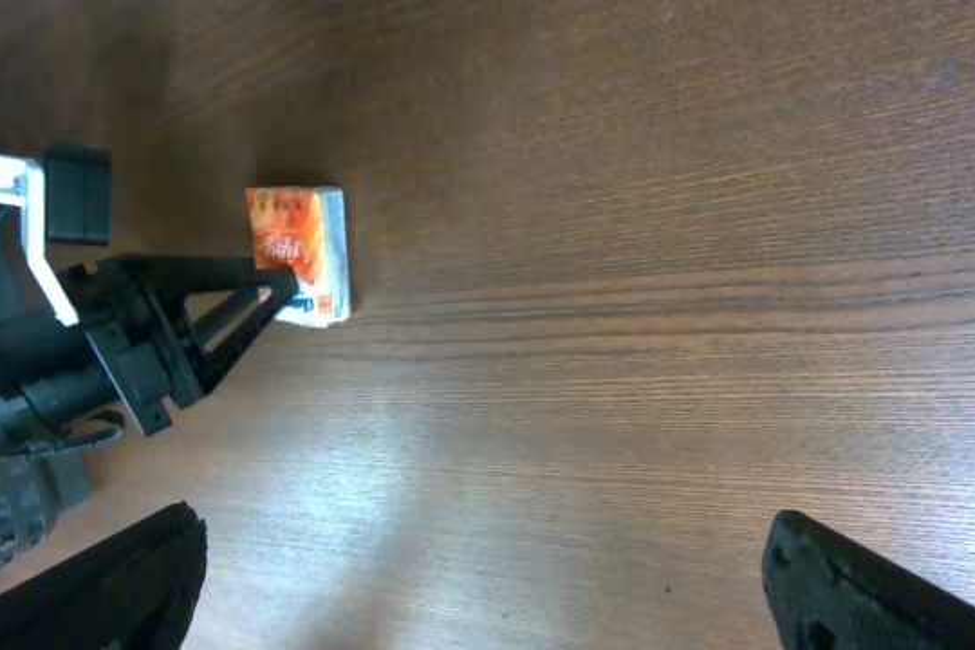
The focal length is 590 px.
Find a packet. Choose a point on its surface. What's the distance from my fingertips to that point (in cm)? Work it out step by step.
Where the fingertips would meet: at (481, 539), depth ≈ 9.5 cm
Packet: at (297, 213), depth ≈ 32.0 cm
Ahead = object depth - fingertip depth = 32.0 - 9.5 = 22.5 cm
Right of the fingertips ≈ -10.1 cm
Down from the fingertips ≈ -9.5 cm
Straight-line distance = √(ahead² + right² + down²) = √(22.5² + (-10.1)² + (-9.5)²) = 26.4 cm
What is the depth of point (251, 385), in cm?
40.6
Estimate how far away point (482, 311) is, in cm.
30.7
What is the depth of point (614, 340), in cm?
27.9
